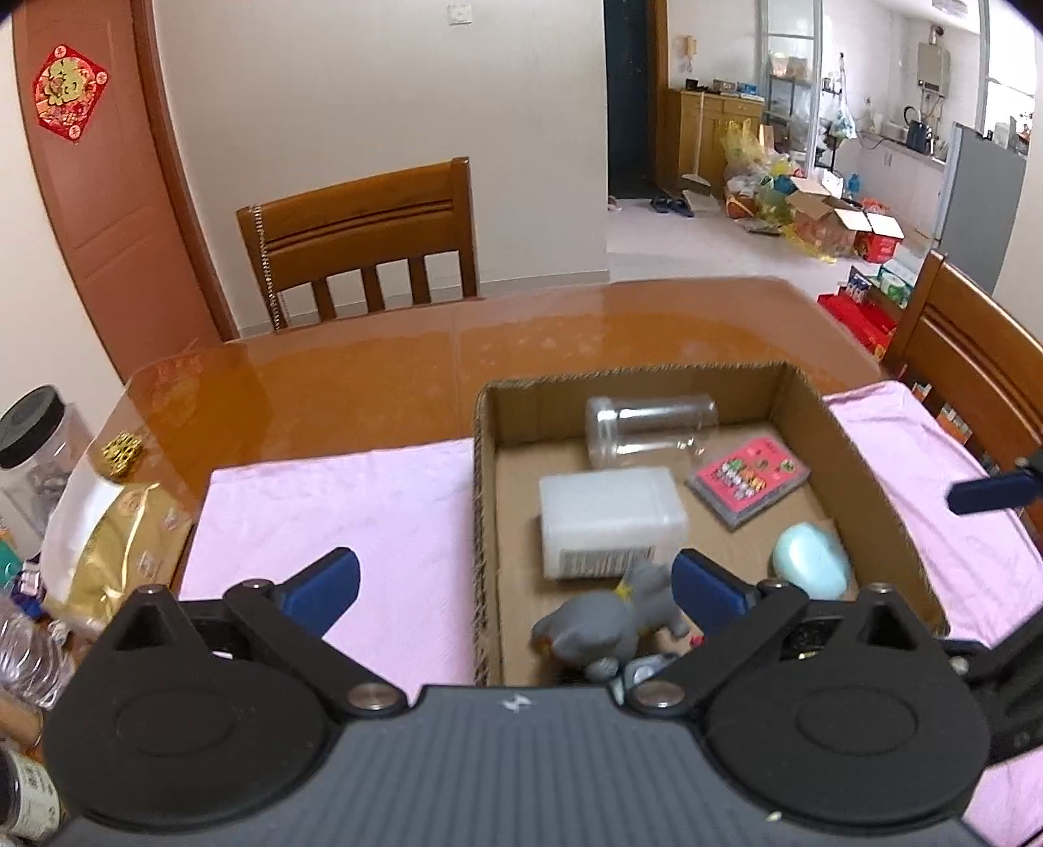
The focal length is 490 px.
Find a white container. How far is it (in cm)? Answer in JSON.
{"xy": [603, 518], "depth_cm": 26.6}
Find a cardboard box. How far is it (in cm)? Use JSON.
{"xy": [827, 221], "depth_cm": 234.7}
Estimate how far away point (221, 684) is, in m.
0.06
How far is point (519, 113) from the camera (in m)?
1.60
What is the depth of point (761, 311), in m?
0.54
